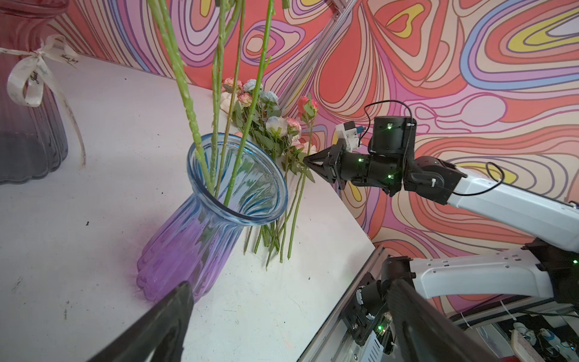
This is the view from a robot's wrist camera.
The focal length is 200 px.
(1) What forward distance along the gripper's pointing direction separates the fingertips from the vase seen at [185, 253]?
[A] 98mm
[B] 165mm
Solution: A
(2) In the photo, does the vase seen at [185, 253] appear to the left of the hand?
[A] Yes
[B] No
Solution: A
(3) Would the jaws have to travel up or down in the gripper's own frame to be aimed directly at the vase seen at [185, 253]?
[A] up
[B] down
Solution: B
